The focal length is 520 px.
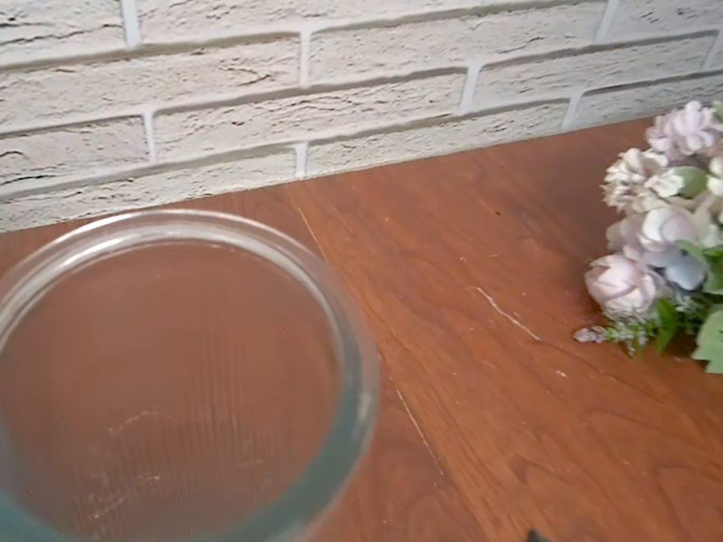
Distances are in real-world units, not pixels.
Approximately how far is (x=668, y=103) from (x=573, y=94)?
14.0cm

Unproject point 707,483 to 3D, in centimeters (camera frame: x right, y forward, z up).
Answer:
(17.7, 31.8, -10.5)

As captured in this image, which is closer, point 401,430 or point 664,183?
point 401,430

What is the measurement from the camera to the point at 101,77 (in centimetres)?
35.7

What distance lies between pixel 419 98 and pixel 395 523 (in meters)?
0.353

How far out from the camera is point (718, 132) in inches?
14.90

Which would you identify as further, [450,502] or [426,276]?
[426,276]

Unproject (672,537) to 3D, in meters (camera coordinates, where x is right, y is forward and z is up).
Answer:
(0.147, 0.293, -0.122)

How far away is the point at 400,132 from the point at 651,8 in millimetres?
261

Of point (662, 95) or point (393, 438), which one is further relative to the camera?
point (662, 95)

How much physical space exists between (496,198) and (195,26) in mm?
280

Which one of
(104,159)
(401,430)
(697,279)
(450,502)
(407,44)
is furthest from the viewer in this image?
(407,44)

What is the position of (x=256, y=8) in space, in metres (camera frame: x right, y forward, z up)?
(-0.082, 0.382, 0.186)

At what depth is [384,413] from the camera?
1.026 ft

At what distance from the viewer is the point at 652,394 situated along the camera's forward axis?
35.4cm

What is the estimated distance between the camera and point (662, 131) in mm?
388

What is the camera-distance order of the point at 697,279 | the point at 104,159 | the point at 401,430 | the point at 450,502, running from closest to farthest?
the point at 450,502
the point at 401,430
the point at 697,279
the point at 104,159

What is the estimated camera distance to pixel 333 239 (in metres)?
0.412

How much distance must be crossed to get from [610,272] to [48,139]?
1.339 ft

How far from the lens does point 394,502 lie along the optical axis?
0.277 meters

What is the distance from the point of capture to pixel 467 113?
533mm

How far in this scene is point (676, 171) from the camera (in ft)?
1.212

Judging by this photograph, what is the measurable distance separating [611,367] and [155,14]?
377mm
